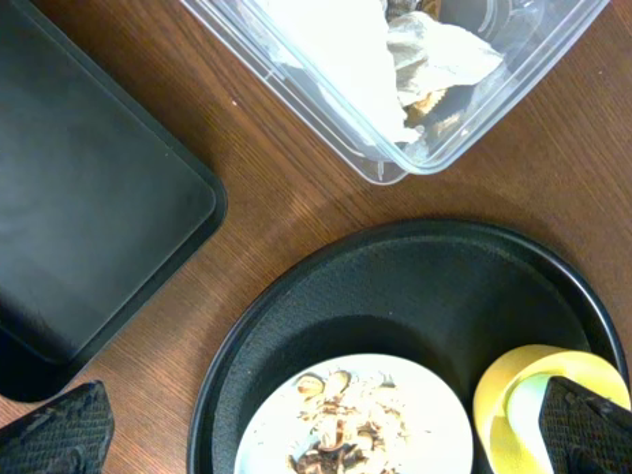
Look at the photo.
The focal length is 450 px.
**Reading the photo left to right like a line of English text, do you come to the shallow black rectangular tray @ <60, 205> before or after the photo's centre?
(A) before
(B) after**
A

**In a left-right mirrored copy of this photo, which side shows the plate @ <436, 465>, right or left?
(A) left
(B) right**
A

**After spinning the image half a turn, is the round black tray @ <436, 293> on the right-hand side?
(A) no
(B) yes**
A

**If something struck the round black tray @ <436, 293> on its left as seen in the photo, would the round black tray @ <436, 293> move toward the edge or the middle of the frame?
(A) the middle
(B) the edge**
B

